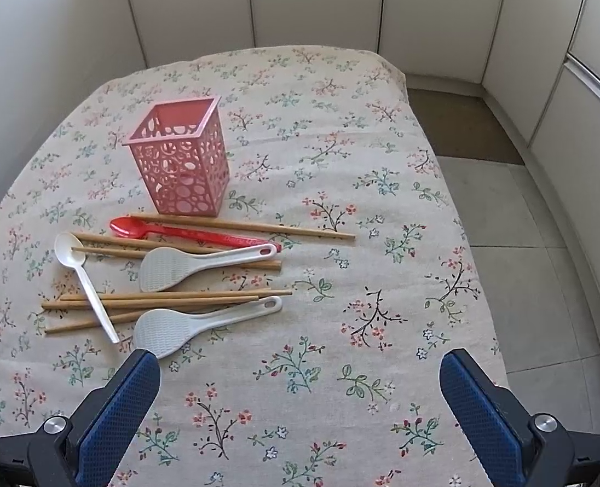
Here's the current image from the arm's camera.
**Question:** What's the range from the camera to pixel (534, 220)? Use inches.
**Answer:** 29.2 inches

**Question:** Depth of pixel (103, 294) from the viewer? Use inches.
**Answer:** 11.5 inches

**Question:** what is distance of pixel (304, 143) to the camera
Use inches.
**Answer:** 16.2 inches

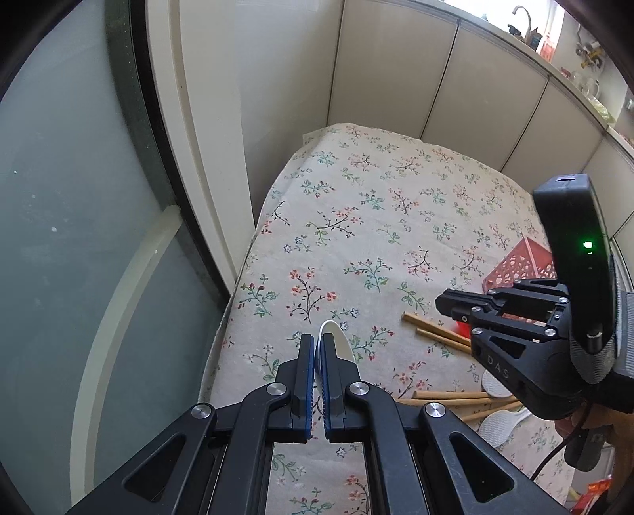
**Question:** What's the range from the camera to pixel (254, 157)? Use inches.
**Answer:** 17.8 inches

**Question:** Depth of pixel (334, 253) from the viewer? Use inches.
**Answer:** 11.2 inches

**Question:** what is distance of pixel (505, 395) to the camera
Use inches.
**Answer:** 8.1 inches

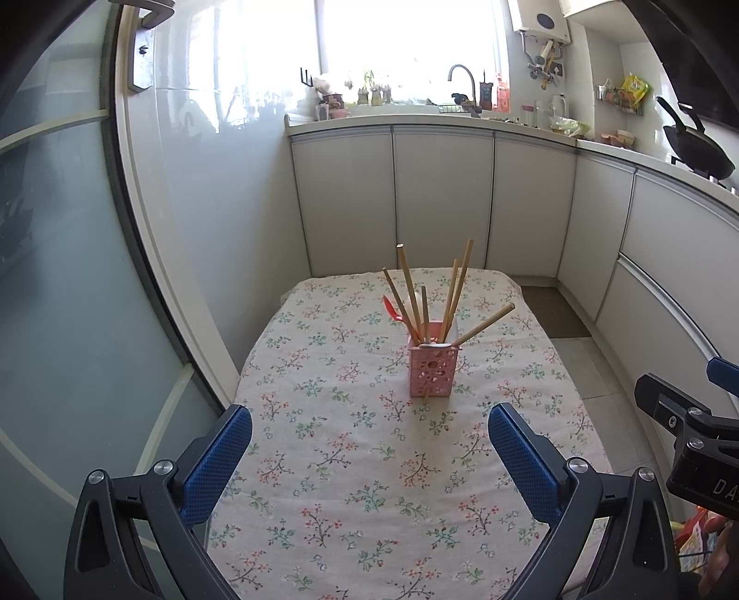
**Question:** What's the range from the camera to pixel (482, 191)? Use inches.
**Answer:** 39.7 inches

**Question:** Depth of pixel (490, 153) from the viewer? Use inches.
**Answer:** 35.7 inches

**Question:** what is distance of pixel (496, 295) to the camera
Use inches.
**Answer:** 26.4 inches

